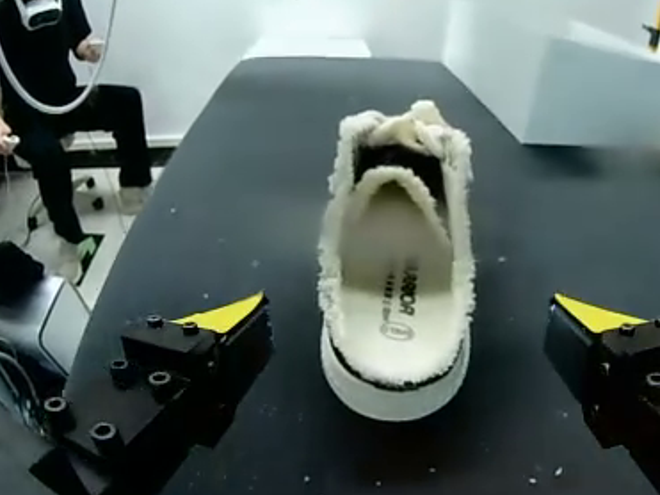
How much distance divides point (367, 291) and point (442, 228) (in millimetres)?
54

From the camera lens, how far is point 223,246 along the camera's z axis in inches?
10.85

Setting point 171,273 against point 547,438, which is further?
point 171,273

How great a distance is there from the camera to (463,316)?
16.6cm

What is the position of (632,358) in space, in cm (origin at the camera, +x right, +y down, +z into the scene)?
(6.0, 2.7, 5.7)

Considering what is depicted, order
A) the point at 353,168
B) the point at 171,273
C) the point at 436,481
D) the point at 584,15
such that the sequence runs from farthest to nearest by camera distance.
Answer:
the point at 584,15 > the point at 171,273 > the point at 353,168 > the point at 436,481

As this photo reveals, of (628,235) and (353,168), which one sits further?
(628,235)

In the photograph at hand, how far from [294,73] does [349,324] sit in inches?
20.90

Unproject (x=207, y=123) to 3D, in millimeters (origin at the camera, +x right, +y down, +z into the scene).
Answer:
(-160, -146, 441)

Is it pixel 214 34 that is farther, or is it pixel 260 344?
pixel 214 34

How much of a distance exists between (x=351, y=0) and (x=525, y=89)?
45.85 inches

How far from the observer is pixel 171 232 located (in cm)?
28.6

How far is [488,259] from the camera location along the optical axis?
0.859 ft

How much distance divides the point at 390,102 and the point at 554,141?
0.232 m

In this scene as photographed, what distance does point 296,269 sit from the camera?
25.8 cm

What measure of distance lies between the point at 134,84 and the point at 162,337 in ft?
5.976

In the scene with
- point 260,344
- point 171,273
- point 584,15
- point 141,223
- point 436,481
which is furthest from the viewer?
point 584,15

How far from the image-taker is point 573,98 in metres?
0.357

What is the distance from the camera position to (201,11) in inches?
48.84

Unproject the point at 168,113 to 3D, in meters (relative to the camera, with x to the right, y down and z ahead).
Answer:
(-0.793, -0.579, 1.586)

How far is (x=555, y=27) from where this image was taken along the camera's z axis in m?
0.609

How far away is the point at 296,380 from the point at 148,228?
0.180m

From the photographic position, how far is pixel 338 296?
17.8 cm
